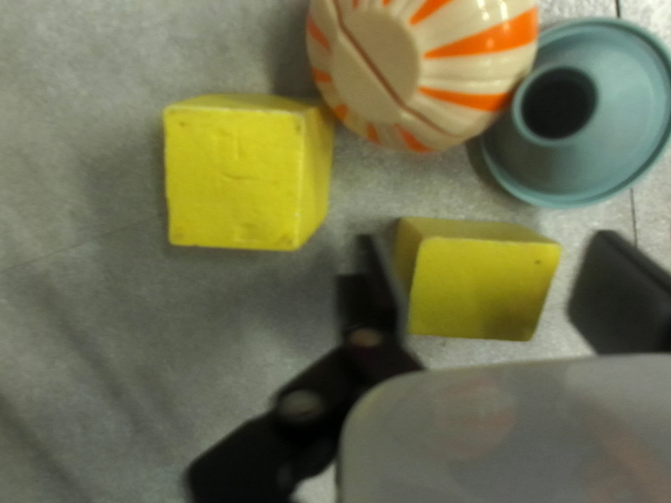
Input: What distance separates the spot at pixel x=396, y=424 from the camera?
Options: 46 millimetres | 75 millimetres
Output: 75 millimetres
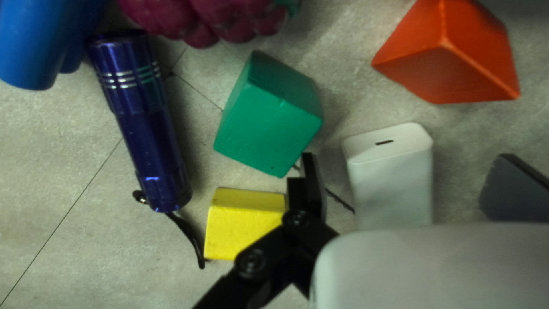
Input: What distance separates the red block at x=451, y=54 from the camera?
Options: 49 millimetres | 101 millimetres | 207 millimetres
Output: 101 millimetres
